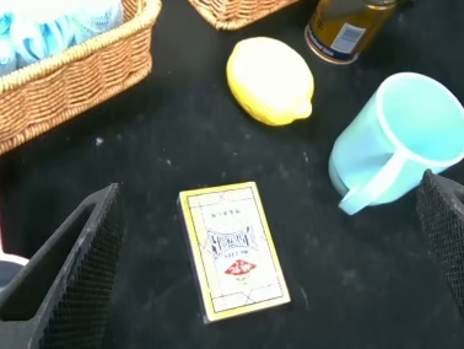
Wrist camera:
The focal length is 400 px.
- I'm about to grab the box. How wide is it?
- Best guess: 2.4 inches.
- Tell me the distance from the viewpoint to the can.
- Maybe 15.2 inches.
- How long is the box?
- It measures roughly 3.8 inches.
